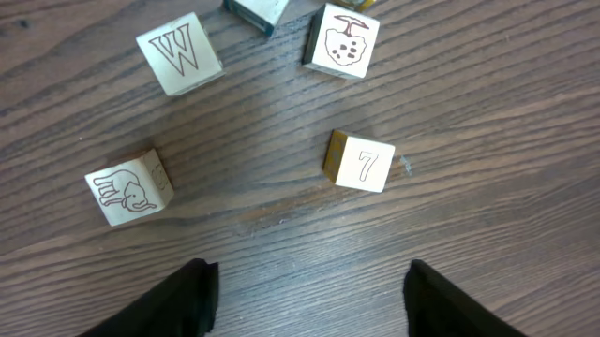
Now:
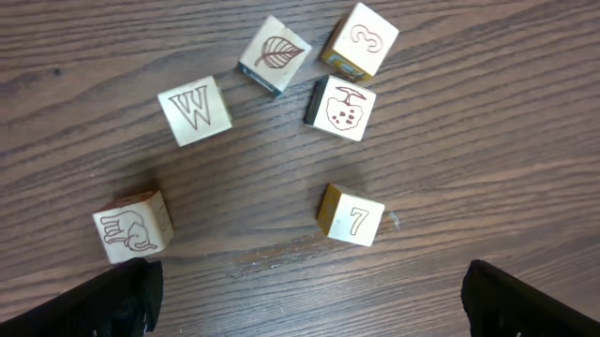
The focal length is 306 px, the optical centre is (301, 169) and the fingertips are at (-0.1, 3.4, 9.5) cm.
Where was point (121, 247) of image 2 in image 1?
[119, 208]
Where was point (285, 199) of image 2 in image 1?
[288, 150]
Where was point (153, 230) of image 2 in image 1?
[150, 189]
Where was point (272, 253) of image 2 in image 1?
[279, 207]
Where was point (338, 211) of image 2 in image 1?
[345, 156]
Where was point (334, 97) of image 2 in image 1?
[333, 28]
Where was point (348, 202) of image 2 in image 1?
[355, 145]
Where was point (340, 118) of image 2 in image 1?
[341, 52]
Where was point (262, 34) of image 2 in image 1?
out of view
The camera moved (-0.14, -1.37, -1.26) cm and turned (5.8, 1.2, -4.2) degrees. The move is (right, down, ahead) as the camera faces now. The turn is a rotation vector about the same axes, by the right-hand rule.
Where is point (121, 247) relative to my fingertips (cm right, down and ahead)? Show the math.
Same point in image 1: (119, 208)
Lens distortion: small, but the point shifts too little to triangulate reliably
Estimated depth ≈ 16.7 cm
Right of the camera = (x − centre x) × depth / focal length = (121 − 301) × 16.7 / 306 = -9.8 cm
Down from the camera = (y − centre y) × depth / focal length = (247 − 169) × 16.7 / 306 = 4.3 cm
Offset = (right, down, depth) − fingertips = (-9.8, 4.3, 16.7) − (-0.1, 3.4, 9.5) = (-9.7, 0.9, 7.2) cm
Between the fingers? no
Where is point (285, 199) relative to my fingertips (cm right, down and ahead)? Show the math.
Same point in image 1: (288, 150)
Lens distortion: small
With the camera's turn undone = (288, 150) rotated by (-5.8, -1.2, 4.2) degrees = (282, 180)
Parallax in y = 180 − 199 = -19 px
Pixels from centre = 180 − 169 = 11 px
Depth = (focal length × move down − pixels from centre × move ahead) / parallax = (306 × (-1.37) − 11 × (-1.26)) / (-19) = (-419.22 − (-13.86)) / (-19) = -405.36 / (-19) = 21.3 cm
Right of the camera = (x − centre x) × depth / focal length = (285 − 301) × 21.3 / 306 = -1.1 cm
Down from the camera = (y − centre y) × depth / focal length = (199 − 169) × 21.3 / 306 = 2.1 cm
Offset = (right, down, depth) − fingertips = (-1.1, 2.1, 21.3) − (-0.1, 3.4, 9.5) = (-1.0, -1.3, 11.8) cm
Between the fingers? no
